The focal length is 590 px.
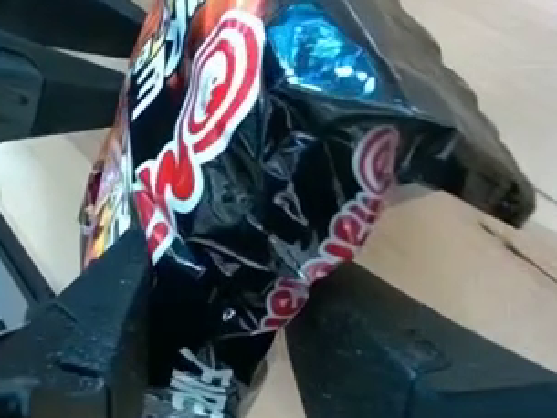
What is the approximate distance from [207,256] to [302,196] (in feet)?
0.055

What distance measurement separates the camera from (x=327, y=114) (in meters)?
0.067

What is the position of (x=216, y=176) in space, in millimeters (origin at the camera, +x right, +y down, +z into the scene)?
(-8, -4, 78)

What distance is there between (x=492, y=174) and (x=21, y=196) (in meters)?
0.228

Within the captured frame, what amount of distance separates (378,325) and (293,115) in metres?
0.026

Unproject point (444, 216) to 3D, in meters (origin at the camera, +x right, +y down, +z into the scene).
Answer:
(0.035, 0.001, 0.138)

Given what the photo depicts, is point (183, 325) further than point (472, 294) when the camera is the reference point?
No

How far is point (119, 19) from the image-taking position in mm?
170

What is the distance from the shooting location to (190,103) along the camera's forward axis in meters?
0.086

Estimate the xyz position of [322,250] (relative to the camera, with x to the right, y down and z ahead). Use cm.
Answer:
(0.5, 0.5, 7.5)

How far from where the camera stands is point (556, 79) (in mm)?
121

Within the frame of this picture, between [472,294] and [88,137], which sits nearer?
[472,294]

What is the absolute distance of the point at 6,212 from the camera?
0.860ft

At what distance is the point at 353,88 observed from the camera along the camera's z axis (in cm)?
6.7

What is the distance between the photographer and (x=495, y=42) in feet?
0.414

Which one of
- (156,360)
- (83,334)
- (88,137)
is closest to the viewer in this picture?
(83,334)

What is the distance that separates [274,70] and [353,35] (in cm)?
1.0

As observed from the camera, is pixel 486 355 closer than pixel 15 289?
Yes

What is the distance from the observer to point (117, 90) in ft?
0.515

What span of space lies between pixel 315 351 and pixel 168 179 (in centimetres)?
3.2

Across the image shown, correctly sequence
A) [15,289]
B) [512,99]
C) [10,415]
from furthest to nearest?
[15,289], [512,99], [10,415]

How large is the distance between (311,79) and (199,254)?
2.8 centimetres

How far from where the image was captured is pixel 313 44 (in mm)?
71
